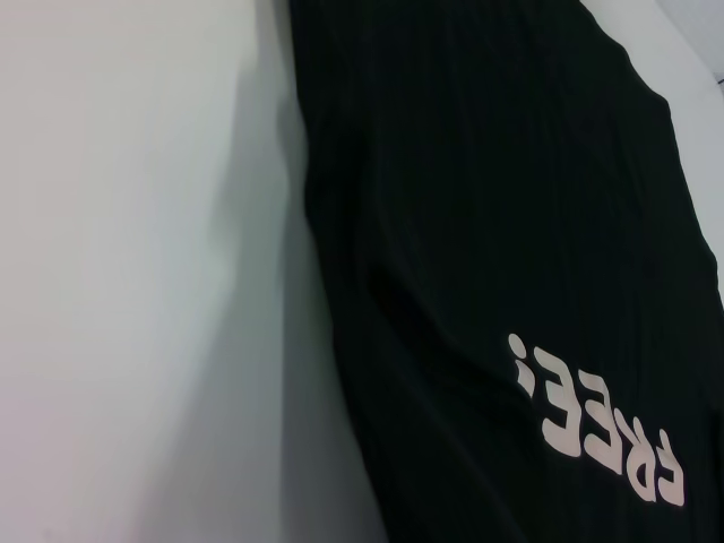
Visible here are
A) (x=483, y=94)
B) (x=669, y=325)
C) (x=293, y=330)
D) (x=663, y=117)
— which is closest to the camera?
(x=293, y=330)

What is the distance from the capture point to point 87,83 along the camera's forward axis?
0.716ft

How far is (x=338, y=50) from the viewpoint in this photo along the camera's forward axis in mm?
315

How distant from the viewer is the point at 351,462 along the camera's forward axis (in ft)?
0.769

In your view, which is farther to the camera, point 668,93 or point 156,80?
point 668,93

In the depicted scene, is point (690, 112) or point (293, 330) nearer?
point (293, 330)

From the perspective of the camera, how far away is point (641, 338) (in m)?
0.455

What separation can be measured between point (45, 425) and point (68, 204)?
0.064 metres

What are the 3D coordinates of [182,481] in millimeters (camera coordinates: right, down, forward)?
(-46, 55, 187)

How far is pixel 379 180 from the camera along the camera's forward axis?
0.274m

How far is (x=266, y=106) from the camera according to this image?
0.278 m

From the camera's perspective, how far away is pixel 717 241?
70.8 centimetres

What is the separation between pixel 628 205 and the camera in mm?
539

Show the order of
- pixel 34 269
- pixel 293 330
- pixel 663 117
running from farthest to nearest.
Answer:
1. pixel 663 117
2. pixel 293 330
3. pixel 34 269

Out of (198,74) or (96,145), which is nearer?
(96,145)

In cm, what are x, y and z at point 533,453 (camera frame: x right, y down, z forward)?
(7.4, 7.3, 28.7)

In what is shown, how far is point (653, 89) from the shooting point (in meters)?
0.765

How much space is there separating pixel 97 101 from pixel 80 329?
0.078m

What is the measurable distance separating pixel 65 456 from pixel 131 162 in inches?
3.70

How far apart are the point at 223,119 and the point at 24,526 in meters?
0.155

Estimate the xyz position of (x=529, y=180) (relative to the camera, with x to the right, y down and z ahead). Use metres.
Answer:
(0.108, -0.059, 0.426)

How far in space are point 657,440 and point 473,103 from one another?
0.227 meters

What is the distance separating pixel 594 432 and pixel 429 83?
204 millimetres
